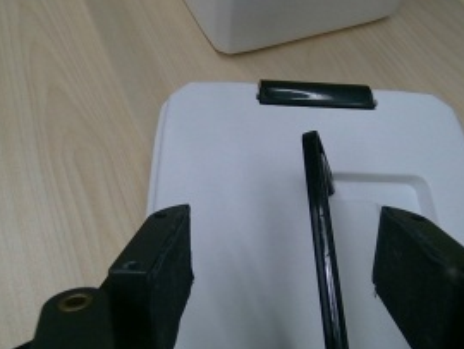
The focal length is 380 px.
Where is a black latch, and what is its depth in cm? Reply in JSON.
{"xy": [318, 93], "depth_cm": 21.7}
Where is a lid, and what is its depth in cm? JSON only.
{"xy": [227, 171], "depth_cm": 19.3}
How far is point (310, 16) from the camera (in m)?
0.258
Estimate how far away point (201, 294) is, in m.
0.165
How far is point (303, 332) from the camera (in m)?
0.162
